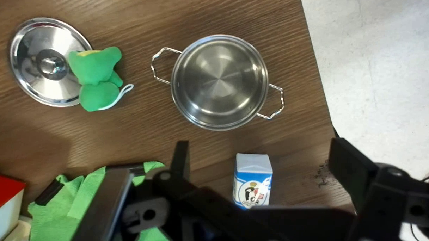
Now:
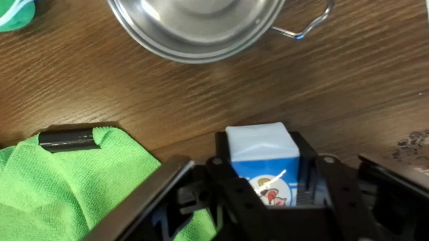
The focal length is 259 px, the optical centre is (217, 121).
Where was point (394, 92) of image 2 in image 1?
[316, 139]
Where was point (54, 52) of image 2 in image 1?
[123, 117]
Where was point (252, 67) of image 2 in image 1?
[243, 127]
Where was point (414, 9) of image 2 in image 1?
[321, 102]
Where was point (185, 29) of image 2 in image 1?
[208, 108]
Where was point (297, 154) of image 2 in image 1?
[271, 172]
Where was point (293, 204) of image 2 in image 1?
[267, 198]
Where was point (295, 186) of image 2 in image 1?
[269, 189]
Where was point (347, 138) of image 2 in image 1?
[294, 164]
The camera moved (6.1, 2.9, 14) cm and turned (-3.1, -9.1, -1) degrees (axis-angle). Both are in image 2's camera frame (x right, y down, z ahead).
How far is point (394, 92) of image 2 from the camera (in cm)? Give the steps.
In image 1: (316, 139)
Lens distortion: small
Without the rotation = (316, 139) rotated by (3.1, 9.1, 1) degrees = (366, 128)
Disparity in y = 128 - 92 = 36 px
Pixels from centre = 128 - 121 = 7 px
Depth = (focal length × move down - pixels from centre × move ahead) / disparity = (259 × 2.9 - 7 × 14) / 36 = (751.1 - 98) / 36 = 653.1 / 36 = 18.1 cm
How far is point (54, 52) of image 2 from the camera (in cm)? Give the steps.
In image 1: (123, 117)
Lens distortion: small
Without the rotation = (123, 117) rotated by (3.1, 9.1, 1) degrees = (167, 102)
Disparity in x = 167 - 54 = 113 px
Pixels from centre = 167 - 217 = -50 px
Depth = (focal length × move right - pixels from centre × move ahead) / disparity = (259 × 6.1 - (-50) × 14) / 113 = (1579.9 - (-700)) / 113 = 2279.9 / 113 = 20.2 cm
